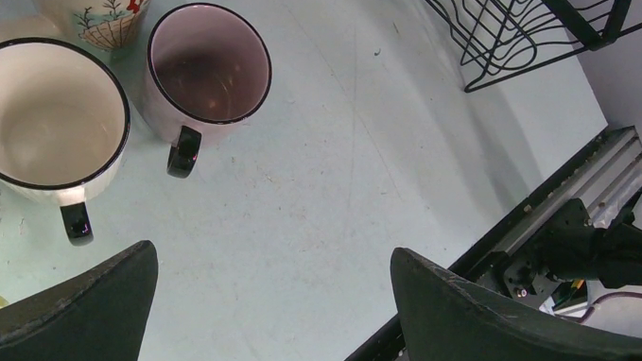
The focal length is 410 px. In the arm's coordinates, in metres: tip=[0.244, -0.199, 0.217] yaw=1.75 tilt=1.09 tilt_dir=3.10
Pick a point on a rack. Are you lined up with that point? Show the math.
Rack: pixel (567, 23)
Spot straight below the gripper: (175, 267)
Offset right in the image ≈ 0.316 m
Offset up in the image ≈ 0.216 m
Image right, in the arm's axes = (cos(yaw), sin(yaw)) = (cos(1.75), sin(1.75)) = (-0.178, 0.984)
Image up, in the arm's axes = (-sin(yaw), cos(yaw)) = (-0.984, -0.178)
Move = offset right × image right + offset up × image up = 0.316 × (-0.178, 0.984) + 0.216 × (-0.984, -0.178) = (-0.269, 0.272) m
Goal = tip + move = (0.244, -0.199) + (-0.269, 0.272) = (-0.025, 0.073) m
Length of the move = √((-0.269)² + 0.272²) = 0.383 m
Lined up (within 0.02 m)? 0.383 ≥ 0.02, so no
